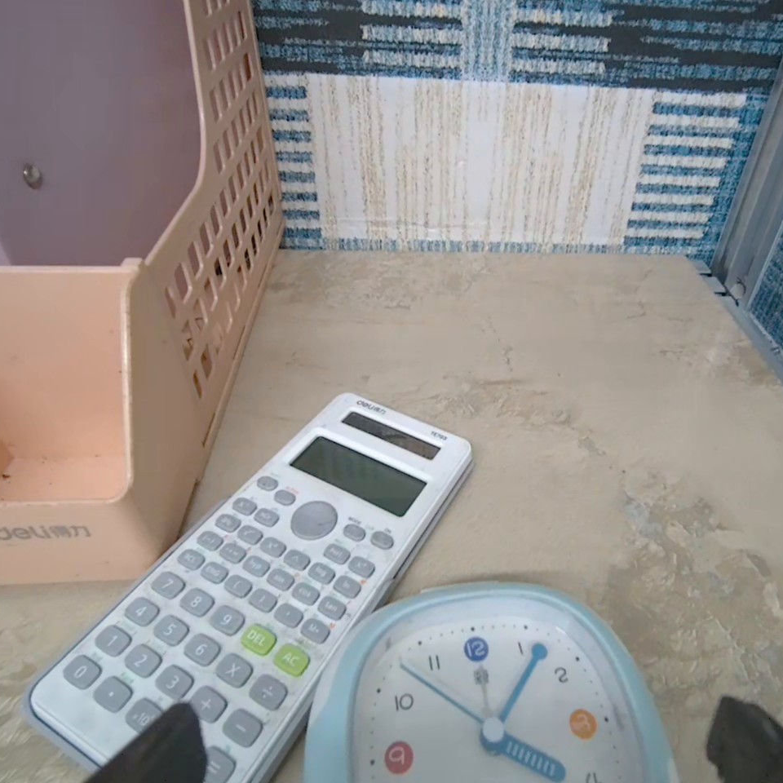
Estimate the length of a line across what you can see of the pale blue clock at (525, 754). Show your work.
Physical span ~ 10.2 cm
Opposite edges: (305, 754), (670, 754)
Span in the image = 670 - 305 = 365 px
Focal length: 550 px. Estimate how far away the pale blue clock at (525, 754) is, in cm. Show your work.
Depth = focal length * physical span / span in the image = 550 * 10.2 / 365 = 15.4 cm
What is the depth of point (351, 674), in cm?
16.4
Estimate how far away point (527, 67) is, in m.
0.39
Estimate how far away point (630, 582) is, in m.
0.23
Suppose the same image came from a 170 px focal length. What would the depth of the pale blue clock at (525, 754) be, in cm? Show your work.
Depth = focal length * physical span / span in the image = 170 * 10.2 / 365 = 4.8 cm
